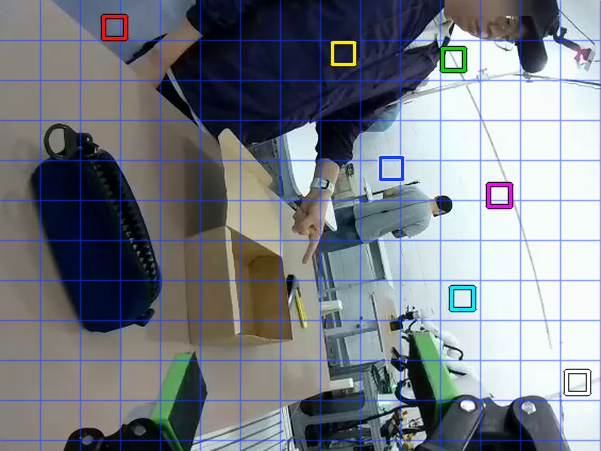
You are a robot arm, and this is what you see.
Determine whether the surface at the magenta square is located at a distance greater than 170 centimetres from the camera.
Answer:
Yes.
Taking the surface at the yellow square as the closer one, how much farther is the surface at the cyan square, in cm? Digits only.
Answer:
319
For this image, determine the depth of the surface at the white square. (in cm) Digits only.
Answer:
300
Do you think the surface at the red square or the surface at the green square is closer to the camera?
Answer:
surface at the red square
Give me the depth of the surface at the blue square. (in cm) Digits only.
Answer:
476
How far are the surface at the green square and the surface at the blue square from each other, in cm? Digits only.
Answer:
179
